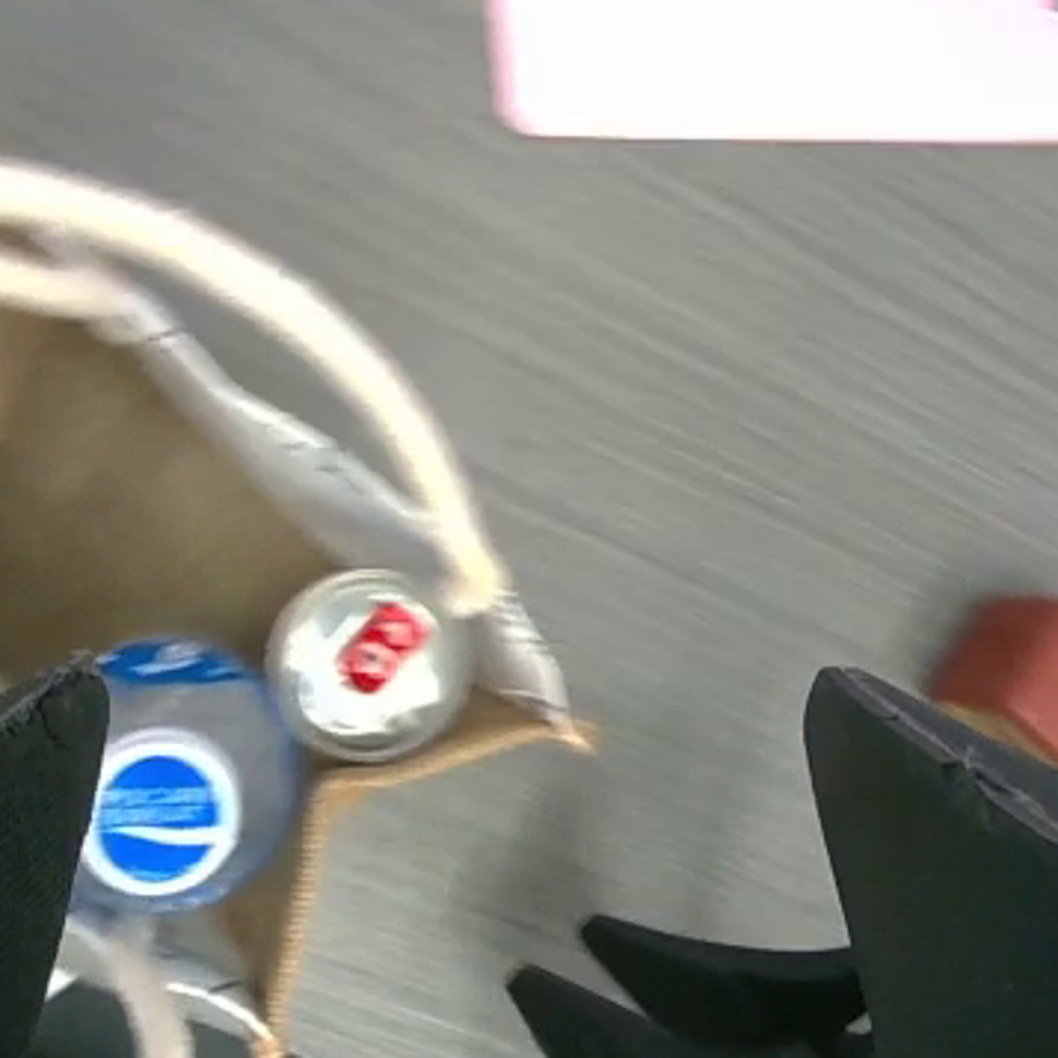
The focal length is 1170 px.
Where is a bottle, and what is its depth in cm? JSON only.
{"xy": [226, 751], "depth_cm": 26.1}
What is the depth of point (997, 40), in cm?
53.2
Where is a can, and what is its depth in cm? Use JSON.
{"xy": [368, 665], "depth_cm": 31.0}
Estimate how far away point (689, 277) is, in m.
0.487
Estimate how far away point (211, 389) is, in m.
0.303
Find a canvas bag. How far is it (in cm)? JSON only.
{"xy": [66, 487], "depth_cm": 41.7}
